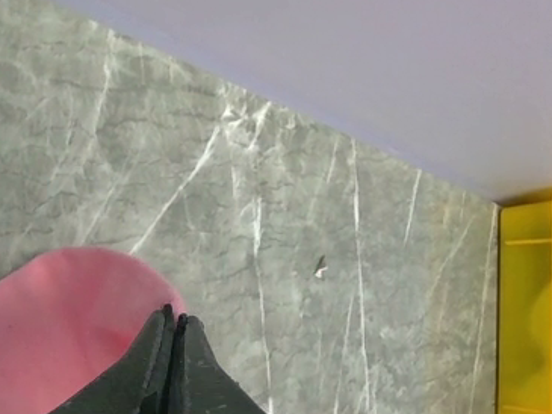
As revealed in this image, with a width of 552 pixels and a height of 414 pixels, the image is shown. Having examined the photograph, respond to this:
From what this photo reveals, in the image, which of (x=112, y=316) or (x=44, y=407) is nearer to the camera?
(x=44, y=407)

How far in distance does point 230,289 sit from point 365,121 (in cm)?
15.8

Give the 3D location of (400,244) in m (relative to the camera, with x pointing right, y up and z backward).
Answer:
(0.089, -0.028, -0.445)

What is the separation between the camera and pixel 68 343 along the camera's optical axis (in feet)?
0.748

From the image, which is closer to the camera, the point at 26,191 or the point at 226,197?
the point at 26,191

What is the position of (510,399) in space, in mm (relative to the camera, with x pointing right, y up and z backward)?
(209, -174, -545)

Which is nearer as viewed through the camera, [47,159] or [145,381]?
[145,381]

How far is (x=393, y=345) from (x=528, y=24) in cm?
23.1

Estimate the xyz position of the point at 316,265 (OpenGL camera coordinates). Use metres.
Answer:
(0.024, -0.036, -0.365)

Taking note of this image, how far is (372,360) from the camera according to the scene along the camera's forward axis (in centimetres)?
40.3

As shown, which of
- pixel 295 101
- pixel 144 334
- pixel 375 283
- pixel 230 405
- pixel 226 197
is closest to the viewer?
pixel 230 405

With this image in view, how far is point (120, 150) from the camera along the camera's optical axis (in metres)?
0.261

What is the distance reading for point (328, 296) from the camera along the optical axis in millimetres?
371

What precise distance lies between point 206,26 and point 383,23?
0.080 m

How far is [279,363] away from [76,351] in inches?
5.20

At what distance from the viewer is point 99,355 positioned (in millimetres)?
235

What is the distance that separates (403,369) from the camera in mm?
431

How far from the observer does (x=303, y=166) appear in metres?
0.363

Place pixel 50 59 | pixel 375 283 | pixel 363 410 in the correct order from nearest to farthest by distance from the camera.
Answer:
pixel 50 59, pixel 363 410, pixel 375 283

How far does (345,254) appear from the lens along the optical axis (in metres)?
0.389

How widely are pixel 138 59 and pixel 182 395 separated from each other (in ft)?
0.707

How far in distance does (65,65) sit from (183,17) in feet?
0.199

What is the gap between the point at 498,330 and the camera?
57.1cm
